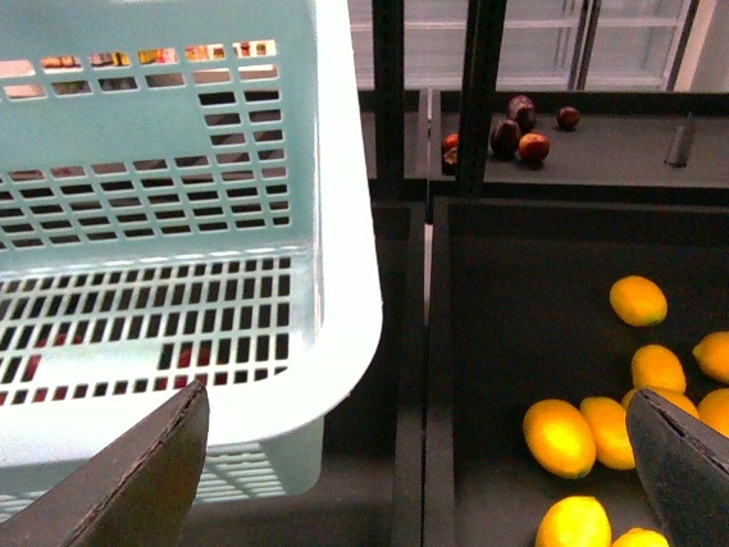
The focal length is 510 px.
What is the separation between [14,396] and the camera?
333mm

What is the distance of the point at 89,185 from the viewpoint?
0.363 meters

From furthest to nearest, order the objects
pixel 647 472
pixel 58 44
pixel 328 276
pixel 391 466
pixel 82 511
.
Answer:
pixel 391 466
pixel 58 44
pixel 328 276
pixel 647 472
pixel 82 511

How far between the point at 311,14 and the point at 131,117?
0.131m

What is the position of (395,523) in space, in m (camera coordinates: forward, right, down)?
(0.376, 0.023, 0.188)

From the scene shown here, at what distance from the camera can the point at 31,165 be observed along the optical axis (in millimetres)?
342

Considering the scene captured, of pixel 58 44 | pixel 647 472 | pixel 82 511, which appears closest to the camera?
pixel 82 511

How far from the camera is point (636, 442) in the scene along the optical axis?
0.314 ft

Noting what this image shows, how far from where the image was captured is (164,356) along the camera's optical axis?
35.6 cm

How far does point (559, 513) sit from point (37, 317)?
441mm

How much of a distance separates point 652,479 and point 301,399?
81 millimetres

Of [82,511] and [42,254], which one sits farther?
[42,254]

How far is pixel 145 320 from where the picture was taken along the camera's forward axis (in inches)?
14.55

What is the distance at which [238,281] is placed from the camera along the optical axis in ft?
1.275

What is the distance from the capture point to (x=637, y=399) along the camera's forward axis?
97 mm

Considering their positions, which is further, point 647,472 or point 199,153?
point 199,153

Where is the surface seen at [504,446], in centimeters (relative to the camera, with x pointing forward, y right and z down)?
(51.4, 14.3, 17.8)

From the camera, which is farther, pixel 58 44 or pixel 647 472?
pixel 58 44

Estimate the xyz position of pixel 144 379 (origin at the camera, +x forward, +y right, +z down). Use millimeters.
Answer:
(343, -148, 72)

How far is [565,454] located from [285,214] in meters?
0.337

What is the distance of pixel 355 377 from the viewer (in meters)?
0.137

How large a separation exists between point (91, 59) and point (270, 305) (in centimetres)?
18.8

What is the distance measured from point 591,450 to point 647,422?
439 mm
